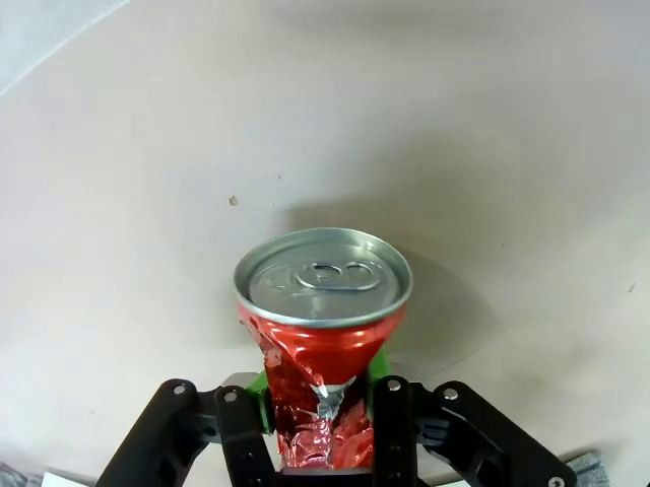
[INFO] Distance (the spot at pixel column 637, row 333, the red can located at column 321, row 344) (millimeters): 178
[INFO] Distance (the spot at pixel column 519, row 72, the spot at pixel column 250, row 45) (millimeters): 99
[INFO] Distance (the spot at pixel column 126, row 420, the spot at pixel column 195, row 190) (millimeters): 172
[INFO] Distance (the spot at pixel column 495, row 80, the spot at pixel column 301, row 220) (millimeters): 91
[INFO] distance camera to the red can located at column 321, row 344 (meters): 0.111
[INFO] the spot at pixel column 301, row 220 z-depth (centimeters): 14.1
